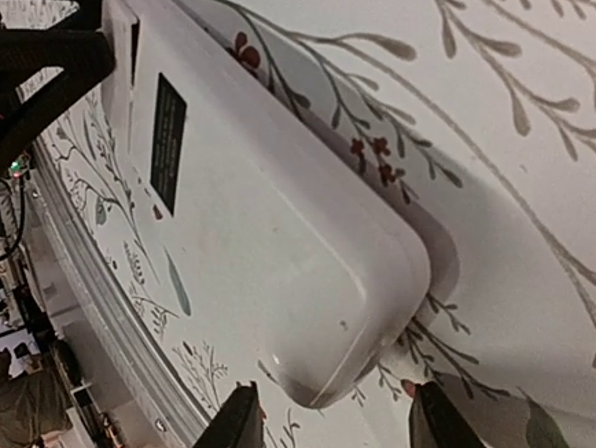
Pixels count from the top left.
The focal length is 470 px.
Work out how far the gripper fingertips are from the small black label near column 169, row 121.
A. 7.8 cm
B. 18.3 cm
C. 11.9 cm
A

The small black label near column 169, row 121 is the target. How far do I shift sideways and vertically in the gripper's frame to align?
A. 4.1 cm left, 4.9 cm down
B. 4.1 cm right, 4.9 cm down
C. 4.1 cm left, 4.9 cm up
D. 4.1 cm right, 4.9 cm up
C

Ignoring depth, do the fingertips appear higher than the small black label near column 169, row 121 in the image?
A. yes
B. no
B

